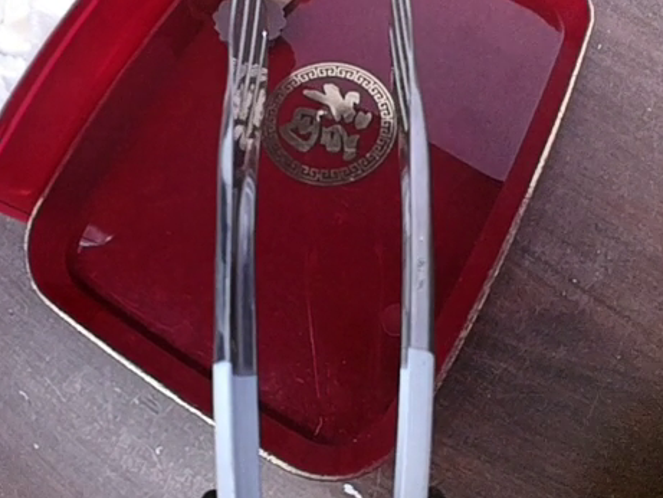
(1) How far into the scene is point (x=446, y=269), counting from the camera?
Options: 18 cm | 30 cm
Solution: 18 cm
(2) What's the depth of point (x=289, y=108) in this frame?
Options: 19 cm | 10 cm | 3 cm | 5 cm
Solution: 19 cm
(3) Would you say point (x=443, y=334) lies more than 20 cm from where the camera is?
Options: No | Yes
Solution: No
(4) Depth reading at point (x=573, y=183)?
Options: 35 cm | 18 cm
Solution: 18 cm
